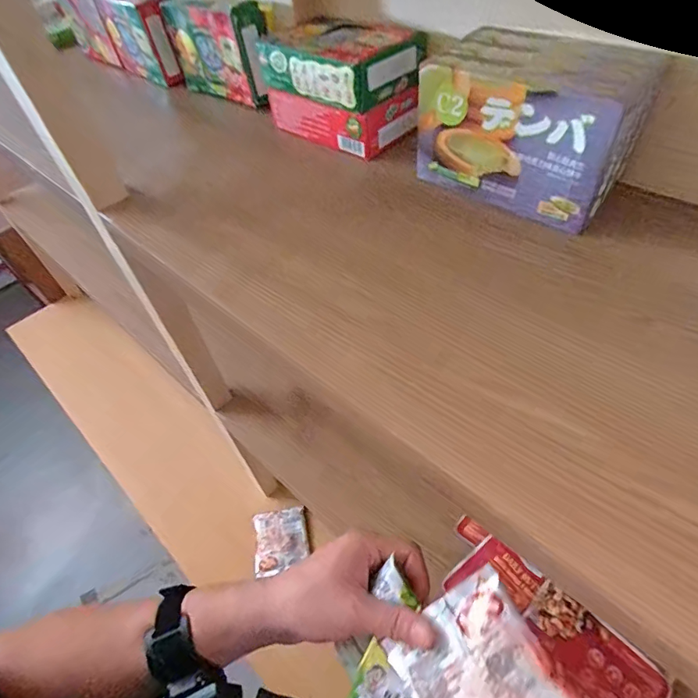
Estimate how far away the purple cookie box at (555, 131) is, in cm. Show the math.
Endpoints: (417, 85), (659, 85)
Real span ≈ 18.3 cm
Span in the image = 659 − 417 = 242 px
Focal length ≈ 440 px
Distance = focal length × real span / span in the image = 440 × 18.3 / 242 = 33.3 cm
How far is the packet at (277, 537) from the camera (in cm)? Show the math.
Endpoints: (277, 509), (277, 574)
Real span ≈ 12.5 cm
Span in the image = 574 − 509 = 65 px
Distance = focal length × real span / span in the image = 440 × 12.5 / 65 = 84.6 cm
